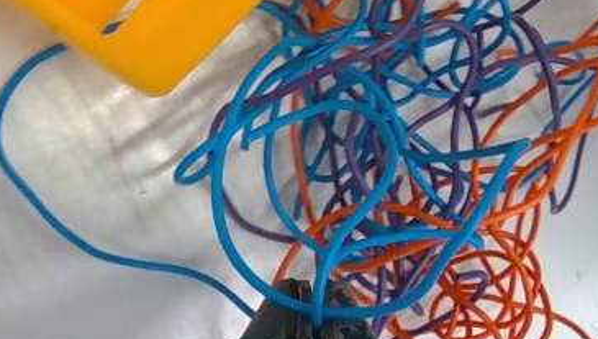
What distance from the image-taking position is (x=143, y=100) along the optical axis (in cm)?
16.6

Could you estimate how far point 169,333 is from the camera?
171 millimetres

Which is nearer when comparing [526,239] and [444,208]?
[444,208]

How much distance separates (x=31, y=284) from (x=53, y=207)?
18 mm

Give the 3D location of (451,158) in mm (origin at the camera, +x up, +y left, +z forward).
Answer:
(3, -38, 179)

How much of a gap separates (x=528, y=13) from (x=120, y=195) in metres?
0.13

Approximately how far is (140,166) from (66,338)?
0.140 ft

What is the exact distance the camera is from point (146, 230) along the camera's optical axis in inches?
6.60

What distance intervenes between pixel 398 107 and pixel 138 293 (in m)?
0.08

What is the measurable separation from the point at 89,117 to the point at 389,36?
0.07m

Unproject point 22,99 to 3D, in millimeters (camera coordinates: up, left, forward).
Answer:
(15, 60, 155)

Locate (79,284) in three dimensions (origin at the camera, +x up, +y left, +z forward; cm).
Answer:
(-2.7, 5.1, 16.2)

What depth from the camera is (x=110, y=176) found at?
0.16 meters

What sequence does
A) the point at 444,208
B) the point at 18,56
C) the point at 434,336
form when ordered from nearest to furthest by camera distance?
the point at 18,56 → the point at 444,208 → the point at 434,336

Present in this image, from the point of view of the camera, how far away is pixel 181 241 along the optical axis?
0.17m

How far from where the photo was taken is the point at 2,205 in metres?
0.15

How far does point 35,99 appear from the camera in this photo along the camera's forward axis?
0.511ft

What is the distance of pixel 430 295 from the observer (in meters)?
0.20

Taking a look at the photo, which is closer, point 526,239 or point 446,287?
point 446,287

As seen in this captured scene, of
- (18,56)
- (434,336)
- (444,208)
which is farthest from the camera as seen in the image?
(434,336)

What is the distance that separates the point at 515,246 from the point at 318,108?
0.266ft

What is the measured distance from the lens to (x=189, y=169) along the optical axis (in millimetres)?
169

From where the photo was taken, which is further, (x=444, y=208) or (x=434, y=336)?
(x=434, y=336)
